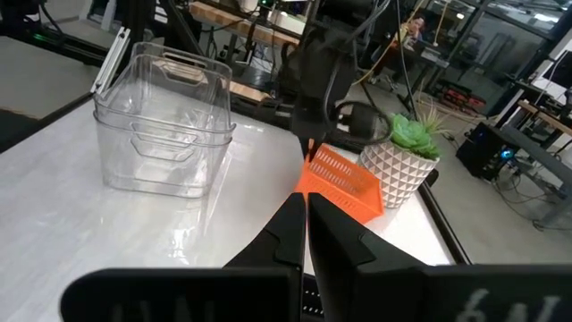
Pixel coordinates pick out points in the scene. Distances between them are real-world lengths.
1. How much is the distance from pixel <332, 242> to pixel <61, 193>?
0.4 m
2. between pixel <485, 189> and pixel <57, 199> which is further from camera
pixel <485, 189>
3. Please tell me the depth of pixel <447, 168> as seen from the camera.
3.1 m
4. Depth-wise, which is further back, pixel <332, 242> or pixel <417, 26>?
pixel <417, 26>
